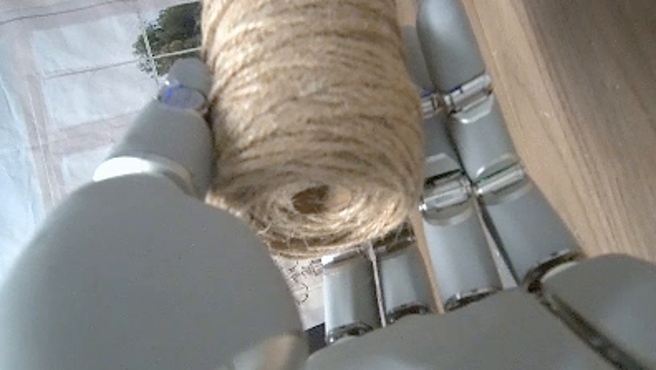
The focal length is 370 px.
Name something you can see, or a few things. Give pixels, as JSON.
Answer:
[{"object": "spool", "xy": [305, 87]}]

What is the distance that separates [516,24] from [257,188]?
10.77 inches

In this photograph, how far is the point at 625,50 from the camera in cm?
21.5

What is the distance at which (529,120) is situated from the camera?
0.957 ft

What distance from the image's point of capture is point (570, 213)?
26.9 cm

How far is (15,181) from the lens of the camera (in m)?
0.54

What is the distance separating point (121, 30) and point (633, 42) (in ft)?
2.17

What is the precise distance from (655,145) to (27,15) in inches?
31.06

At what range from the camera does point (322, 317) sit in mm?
555

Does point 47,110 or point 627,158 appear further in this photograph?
point 47,110

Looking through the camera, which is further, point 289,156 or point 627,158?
point 627,158

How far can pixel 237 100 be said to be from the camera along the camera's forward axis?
93 millimetres

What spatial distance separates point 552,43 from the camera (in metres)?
0.26

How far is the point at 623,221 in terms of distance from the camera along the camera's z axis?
0.23m

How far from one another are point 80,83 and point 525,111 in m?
0.61

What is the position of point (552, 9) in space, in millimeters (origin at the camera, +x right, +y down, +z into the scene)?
(148, -105, 255)

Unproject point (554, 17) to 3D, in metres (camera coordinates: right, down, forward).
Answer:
(0.150, -0.100, 0.255)

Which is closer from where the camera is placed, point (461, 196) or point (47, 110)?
point (461, 196)
